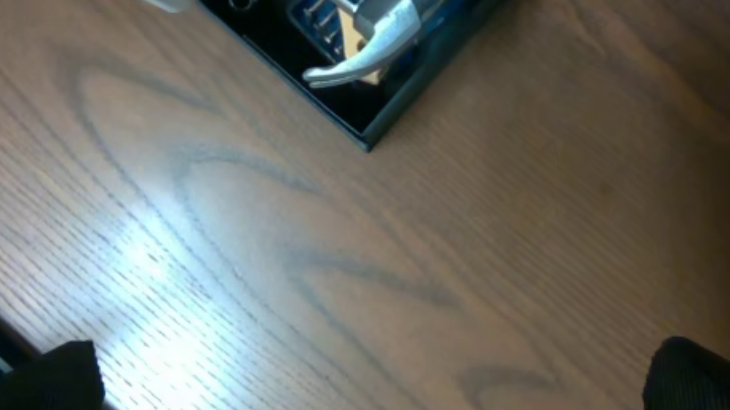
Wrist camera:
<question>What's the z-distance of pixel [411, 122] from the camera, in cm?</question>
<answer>It's 32.9 cm away.</answer>
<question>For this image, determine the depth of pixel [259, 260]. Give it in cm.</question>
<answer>Its depth is about 33.3 cm.</answer>
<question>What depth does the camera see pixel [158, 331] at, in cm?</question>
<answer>I'd estimate 33.6 cm.</answer>
